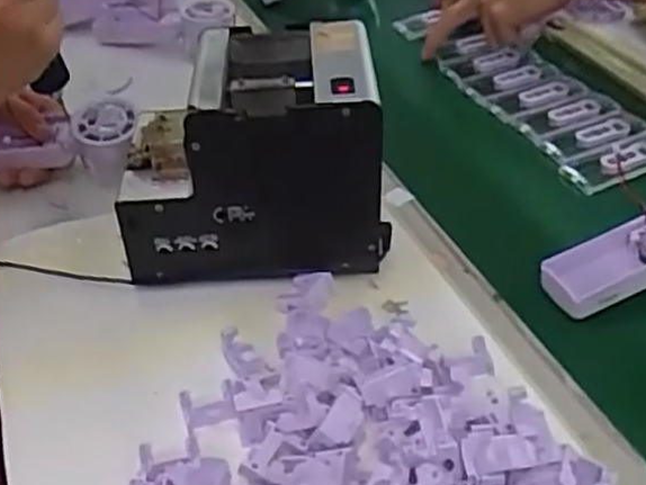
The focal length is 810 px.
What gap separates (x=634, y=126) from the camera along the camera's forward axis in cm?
78.0

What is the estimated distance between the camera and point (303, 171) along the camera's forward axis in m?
0.541

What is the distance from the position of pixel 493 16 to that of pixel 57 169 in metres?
0.446

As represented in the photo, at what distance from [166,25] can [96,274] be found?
41.4 centimetres

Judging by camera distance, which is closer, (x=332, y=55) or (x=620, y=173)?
(x=332, y=55)

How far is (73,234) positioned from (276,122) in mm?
233

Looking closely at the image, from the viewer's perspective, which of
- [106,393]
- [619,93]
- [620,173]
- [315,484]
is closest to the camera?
[315,484]

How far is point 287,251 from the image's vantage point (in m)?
0.576

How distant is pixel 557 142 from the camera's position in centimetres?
78.0

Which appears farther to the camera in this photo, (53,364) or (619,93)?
(619,93)

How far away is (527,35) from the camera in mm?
841

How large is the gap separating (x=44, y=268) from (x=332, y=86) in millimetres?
265

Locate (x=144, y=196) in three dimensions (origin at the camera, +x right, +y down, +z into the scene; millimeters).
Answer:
(-123, -32, 555)

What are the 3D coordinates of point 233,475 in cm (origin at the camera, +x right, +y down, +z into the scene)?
(-5.1, 13.2, 45.2)

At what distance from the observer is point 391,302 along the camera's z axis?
1.881 ft

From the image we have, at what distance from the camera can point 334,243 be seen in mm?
572

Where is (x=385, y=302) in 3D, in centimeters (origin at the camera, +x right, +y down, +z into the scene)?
(4.4, 4.2, 57.7)

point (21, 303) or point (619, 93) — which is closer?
point (21, 303)

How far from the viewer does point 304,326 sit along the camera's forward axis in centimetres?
54.3

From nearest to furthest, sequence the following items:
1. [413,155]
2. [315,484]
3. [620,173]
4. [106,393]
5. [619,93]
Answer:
[315,484] → [106,393] → [620,173] → [619,93] → [413,155]

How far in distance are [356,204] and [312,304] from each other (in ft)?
0.246

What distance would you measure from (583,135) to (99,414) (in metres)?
0.511

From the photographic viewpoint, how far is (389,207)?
68.2cm
